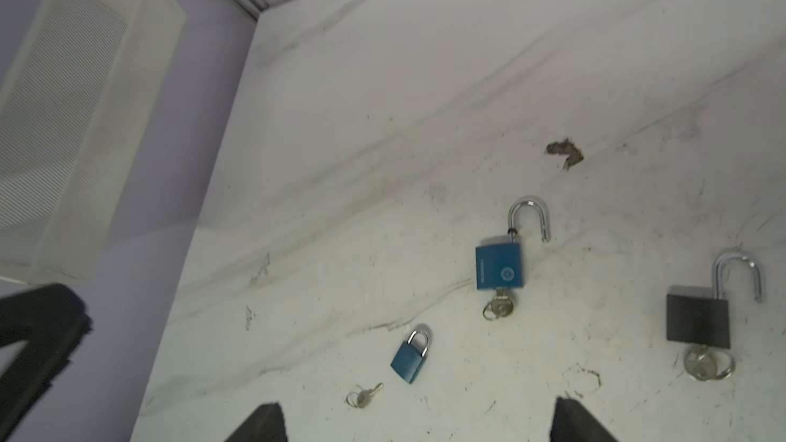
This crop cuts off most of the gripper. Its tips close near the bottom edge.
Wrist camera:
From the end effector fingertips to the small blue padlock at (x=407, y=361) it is 23.3 cm.
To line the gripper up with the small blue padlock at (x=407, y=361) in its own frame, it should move 0.3 cm to the left and 16.3 cm down.
